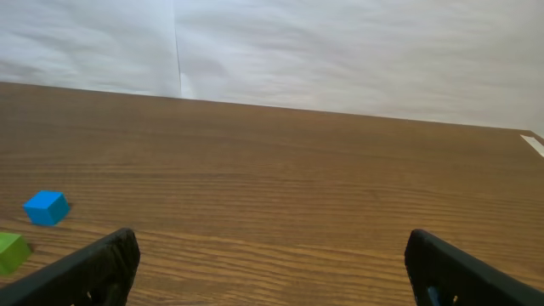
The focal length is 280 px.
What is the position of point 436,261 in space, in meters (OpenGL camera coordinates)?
(0.047, -0.030, -0.079)

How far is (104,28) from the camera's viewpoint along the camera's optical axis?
56.1 cm

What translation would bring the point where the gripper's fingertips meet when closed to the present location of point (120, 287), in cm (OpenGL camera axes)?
(-4.9, -1.2, 1.0)

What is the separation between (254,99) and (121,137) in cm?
27.9

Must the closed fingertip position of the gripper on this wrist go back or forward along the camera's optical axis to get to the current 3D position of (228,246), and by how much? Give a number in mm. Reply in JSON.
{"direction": "forward", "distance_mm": 204}

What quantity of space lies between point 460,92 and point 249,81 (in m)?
0.443

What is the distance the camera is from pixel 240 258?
291 millimetres

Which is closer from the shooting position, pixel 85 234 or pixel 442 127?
pixel 85 234

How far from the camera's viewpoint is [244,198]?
0.369 meters

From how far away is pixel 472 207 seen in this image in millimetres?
386

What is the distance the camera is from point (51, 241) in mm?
291

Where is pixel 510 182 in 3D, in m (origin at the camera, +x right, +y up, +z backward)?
(0.387, -0.043, -0.446)

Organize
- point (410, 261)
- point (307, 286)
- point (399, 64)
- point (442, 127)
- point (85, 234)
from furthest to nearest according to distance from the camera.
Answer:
point (442, 127) > point (399, 64) > point (85, 234) > point (307, 286) > point (410, 261)

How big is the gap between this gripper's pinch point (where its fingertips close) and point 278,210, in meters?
0.259

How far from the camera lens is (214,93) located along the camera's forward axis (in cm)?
62.0

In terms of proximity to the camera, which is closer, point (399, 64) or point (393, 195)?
point (393, 195)

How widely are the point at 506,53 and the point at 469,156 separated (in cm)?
21.8

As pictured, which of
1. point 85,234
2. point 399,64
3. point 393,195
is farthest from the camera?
point 399,64

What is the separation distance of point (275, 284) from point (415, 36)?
0.512 meters

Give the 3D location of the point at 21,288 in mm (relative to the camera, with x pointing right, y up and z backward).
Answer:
(-55, -29, -61)

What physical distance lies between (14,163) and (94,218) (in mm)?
189

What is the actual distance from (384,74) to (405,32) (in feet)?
0.273

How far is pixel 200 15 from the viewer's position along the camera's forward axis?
535mm

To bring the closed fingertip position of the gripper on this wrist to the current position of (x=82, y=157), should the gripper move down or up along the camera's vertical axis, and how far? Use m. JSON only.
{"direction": "up", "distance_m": 0.028}

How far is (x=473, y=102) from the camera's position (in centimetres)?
58.7

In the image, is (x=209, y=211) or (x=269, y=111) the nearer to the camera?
(x=209, y=211)

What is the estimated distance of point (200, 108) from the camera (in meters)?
0.594
